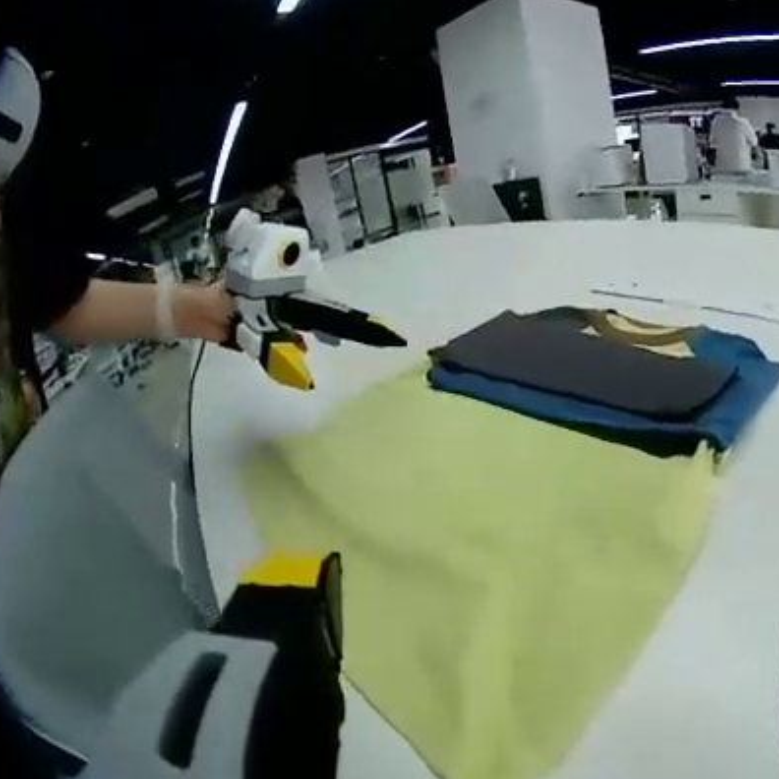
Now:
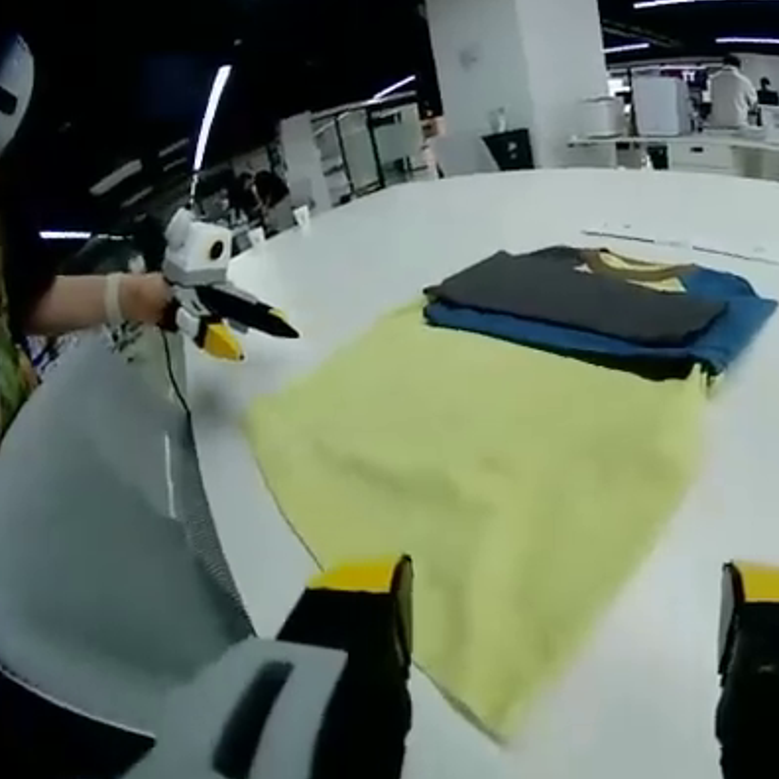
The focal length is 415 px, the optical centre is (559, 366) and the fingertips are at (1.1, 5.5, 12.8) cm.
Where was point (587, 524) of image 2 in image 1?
[586, 608]
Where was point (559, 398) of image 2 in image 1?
[562, 474]
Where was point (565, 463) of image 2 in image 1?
[566, 544]
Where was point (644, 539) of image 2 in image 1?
[643, 627]
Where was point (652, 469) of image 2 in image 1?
[654, 550]
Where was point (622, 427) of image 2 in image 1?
[626, 506]
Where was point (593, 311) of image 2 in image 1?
[598, 381]
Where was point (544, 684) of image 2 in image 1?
[539, 772]
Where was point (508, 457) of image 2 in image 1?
[508, 535]
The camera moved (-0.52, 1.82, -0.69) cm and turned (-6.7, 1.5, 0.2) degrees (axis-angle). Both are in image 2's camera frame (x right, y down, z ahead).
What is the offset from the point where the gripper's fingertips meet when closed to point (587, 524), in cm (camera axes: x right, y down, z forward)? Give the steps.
In image 1: (586, 608)
Lens distortion: too large to triangulate
Depth ≈ 19.4 cm
Right of the camera ≈ 1.4 cm
Down from the camera ≈ 7.8 cm
From the fingertips = (right, down, depth) − fingertips = (1.4, 7.8, 19.4) − (1.1, 5.5, 12.8) = (0.3, 2.3, 6.6) cm
Is that point where the fingertips would close? no
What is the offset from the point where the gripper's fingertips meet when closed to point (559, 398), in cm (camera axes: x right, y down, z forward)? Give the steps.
In image 1: (562, 474)
Lens distortion: too large to triangulate
Depth ≈ 27.8 cm
Right of the camera = (x − centre x) × depth / focal length = (559 − 559) × 27.8 / 415 = 0.0 cm
Down from the camera = (y − centre y) × depth / focal length = (398 − 366) × 27.8 / 415 = 2.1 cm
From the fingertips = (right, down, depth) − fingertips = (0.0, 2.1, 27.8) − (1.1, 5.5, 12.8) = (-1.1, -3.4, 15.0) cm
Is that point where the fingertips would close? no
